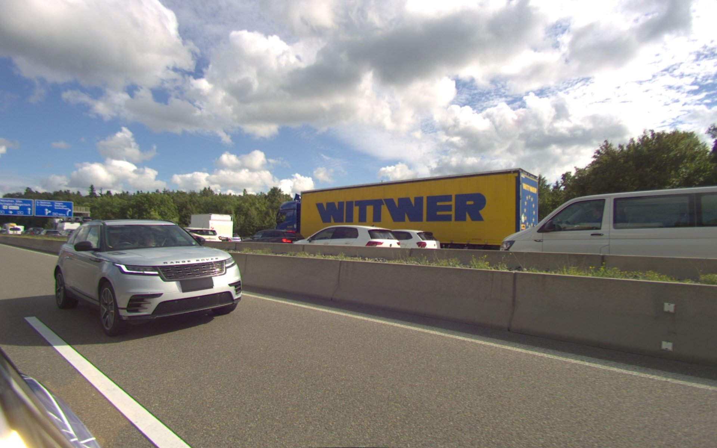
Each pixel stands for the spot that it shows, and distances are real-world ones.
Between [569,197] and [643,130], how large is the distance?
3147 centimetres

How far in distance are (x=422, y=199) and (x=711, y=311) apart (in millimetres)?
14212

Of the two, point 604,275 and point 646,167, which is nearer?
point 604,275

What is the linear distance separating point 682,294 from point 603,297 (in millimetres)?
741

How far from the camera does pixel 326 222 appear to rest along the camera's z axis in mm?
22303

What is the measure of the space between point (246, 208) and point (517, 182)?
54.9 meters

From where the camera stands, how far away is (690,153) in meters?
25.9

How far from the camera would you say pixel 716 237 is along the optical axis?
229 inches

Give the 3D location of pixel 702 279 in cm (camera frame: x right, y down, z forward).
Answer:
(412, 65, 440)

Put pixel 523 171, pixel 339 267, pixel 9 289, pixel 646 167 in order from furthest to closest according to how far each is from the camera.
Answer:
1. pixel 646 167
2. pixel 523 171
3. pixel 9 289
4. pixel 339 267

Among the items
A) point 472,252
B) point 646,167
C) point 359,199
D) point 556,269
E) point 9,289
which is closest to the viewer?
point 556,269

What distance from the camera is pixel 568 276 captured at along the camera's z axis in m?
4.89

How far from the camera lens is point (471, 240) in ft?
53.9

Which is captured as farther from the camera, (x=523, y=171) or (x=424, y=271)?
(x=523, y=171)

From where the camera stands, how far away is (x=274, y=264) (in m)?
9.07

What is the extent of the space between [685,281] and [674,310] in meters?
0.52

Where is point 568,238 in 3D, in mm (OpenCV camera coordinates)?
(4155, 289, 7194)

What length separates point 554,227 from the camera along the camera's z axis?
24.0 ft

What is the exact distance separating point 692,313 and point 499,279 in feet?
6.94

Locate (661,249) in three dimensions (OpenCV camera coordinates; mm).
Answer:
(5176, 429, 6244)

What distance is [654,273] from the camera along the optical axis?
16.8 feet

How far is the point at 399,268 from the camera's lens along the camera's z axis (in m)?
6.65

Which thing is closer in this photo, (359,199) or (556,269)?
(556,269)
